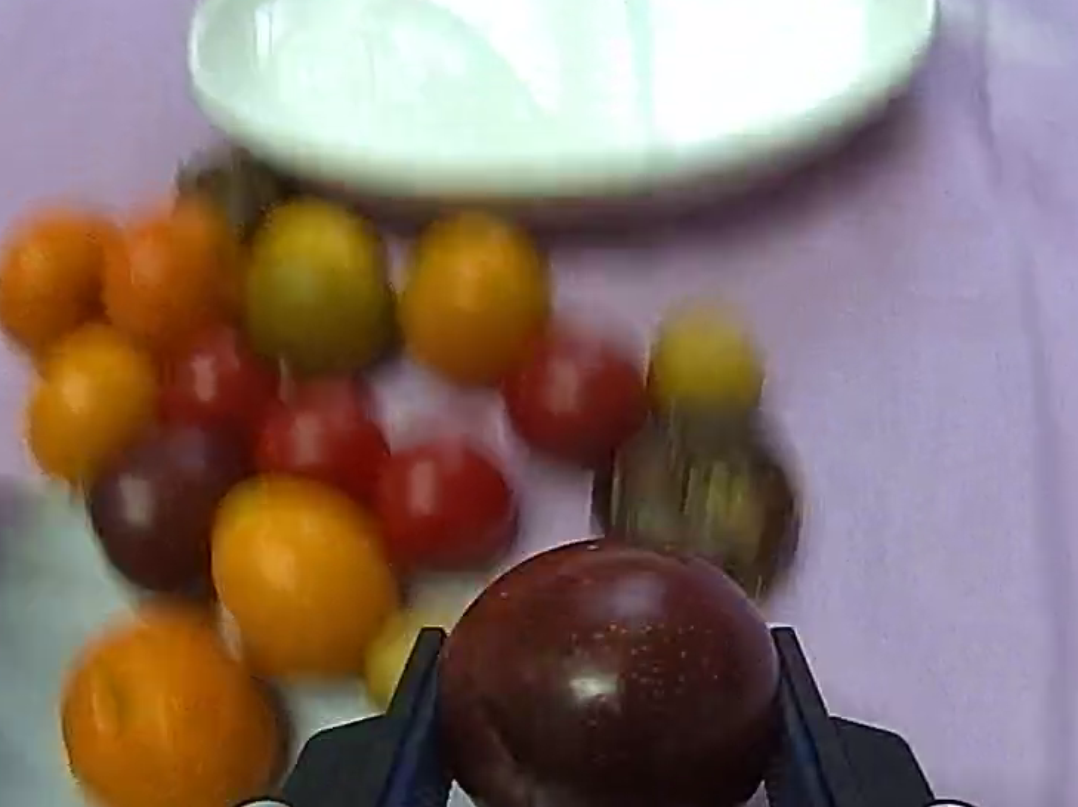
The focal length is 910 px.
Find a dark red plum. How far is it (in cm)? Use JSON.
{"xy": [609, 689], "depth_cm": 9.4}
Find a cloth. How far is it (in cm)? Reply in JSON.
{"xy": [15, 748], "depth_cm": 16.9}
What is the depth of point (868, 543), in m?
0.193
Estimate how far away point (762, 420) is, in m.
0.213
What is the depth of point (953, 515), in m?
0.195
